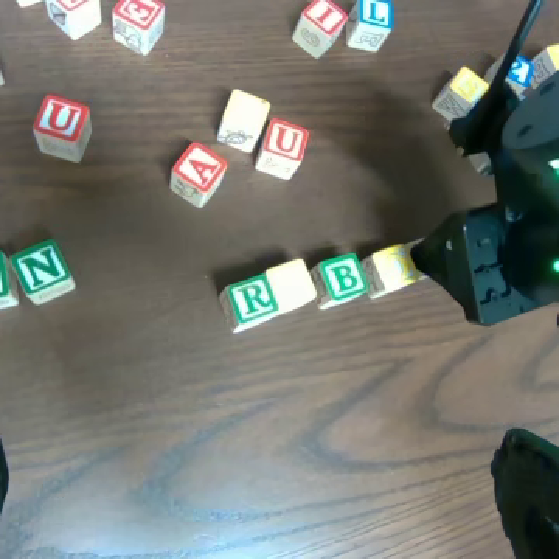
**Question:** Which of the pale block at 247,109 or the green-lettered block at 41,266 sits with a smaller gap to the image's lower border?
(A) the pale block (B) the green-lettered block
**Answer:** (B) the green-lettered block

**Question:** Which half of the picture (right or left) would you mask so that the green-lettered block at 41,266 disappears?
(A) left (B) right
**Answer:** (A) left

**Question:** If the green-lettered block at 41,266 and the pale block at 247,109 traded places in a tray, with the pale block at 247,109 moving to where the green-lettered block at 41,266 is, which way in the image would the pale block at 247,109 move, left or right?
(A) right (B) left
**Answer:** (B) left

